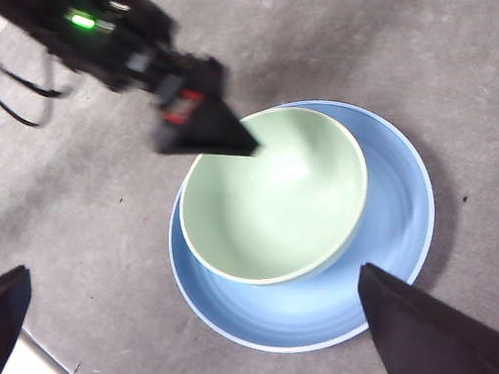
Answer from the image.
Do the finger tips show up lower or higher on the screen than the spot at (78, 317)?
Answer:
Higher.
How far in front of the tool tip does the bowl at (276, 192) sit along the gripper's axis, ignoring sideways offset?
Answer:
0.231 m.
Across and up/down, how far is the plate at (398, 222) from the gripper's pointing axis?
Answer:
Right: 0.142 m, down: 0.075 m.
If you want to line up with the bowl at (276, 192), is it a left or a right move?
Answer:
Right.
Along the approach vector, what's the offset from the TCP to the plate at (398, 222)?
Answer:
0.176 m.
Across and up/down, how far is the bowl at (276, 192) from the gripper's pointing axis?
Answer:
Right: 0.067 m, down: 0.077 m.
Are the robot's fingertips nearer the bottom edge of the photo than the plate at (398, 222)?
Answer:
Yes.
